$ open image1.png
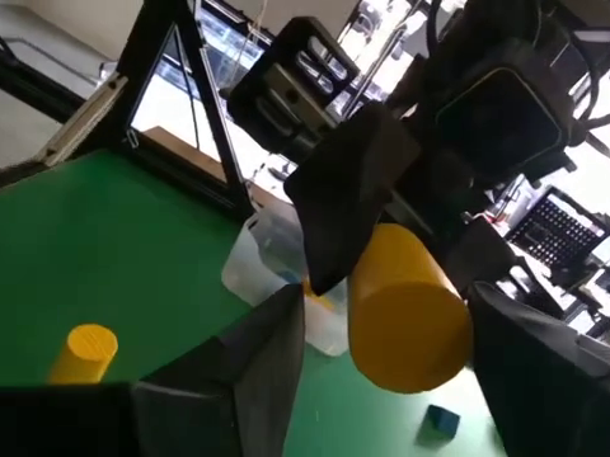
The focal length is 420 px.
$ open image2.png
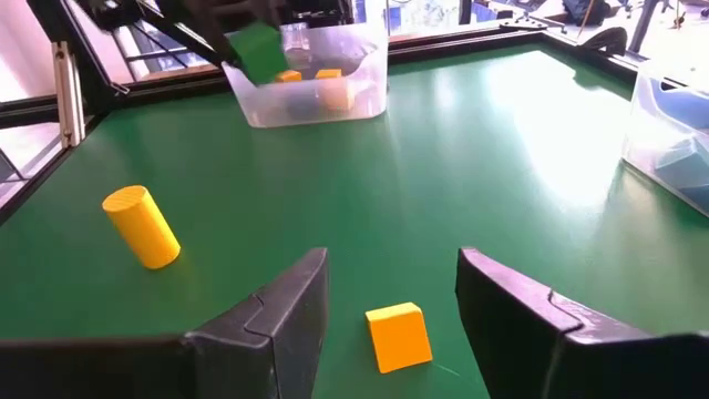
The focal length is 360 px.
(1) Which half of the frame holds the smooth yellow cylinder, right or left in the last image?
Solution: left
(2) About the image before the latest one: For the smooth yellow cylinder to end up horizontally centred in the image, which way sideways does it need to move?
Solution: left
